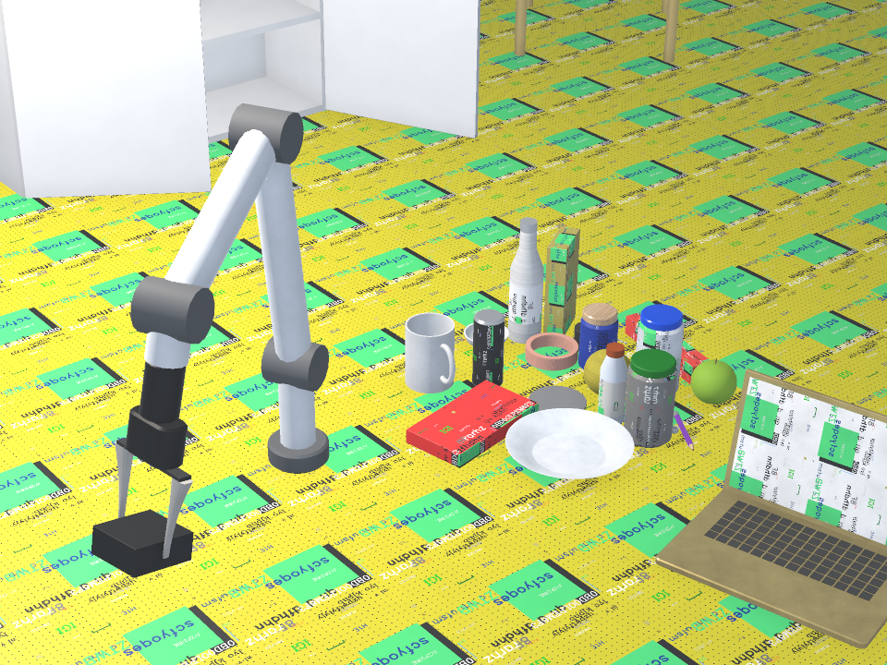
Verify: point x=508, y=223 has smaller depth from the camera than the jar at x=650, y=397. Return a boolean.
False

Which object, point x=578, y=664 or the mug at x=430, y=353, has more distance to the camera?
The mug at x=430, y=353

Which is further into the scene, point x=845, y=477 or the bottle at x=526, y=285?
The bottle at x=526, y=285

Tell me how far into the scene the coaster at x=558, y=398 sits, measured from the camera. Answer in feet. Round it.
9 ft

Judging by depth only, is point x=455, y=292 nearer to the viewer than point x=762, y=646? Return a boolean.
False

